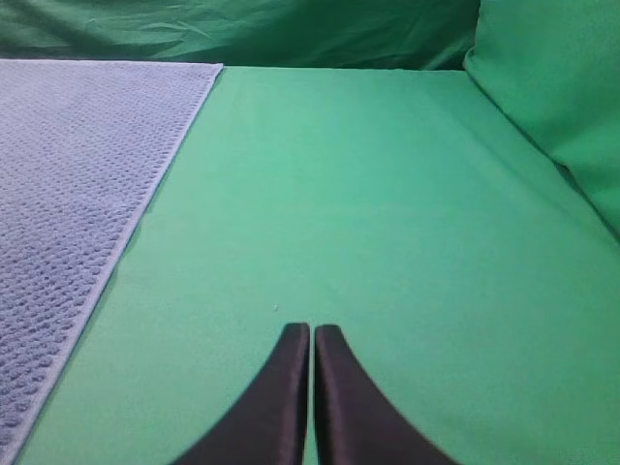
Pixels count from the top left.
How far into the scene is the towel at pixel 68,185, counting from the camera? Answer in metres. Approx. 0.416 m.
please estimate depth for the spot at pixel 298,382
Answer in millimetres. Approx. 88 mm.
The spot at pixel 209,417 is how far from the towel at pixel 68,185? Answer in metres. Approx. 0.266 m.
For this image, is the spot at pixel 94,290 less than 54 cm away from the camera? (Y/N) Y.
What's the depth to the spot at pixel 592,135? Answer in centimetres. Approx. 40.1 cm.
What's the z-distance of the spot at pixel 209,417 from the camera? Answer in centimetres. Approx. 24.6 cm.
